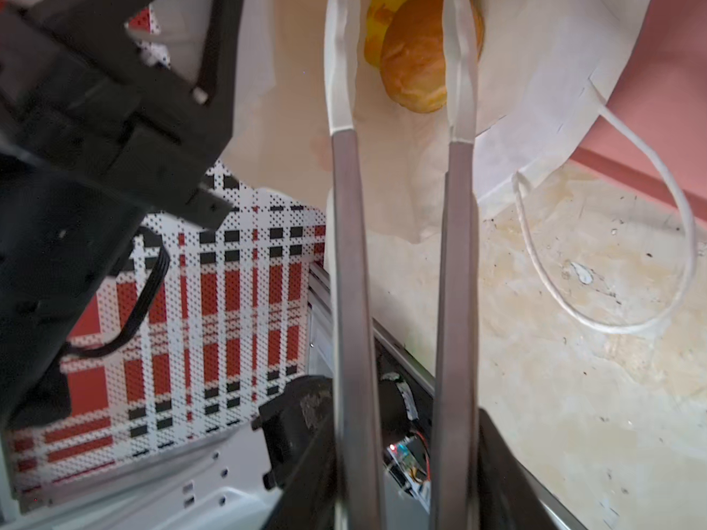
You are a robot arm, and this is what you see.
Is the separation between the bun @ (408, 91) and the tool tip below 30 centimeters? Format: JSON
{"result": true}

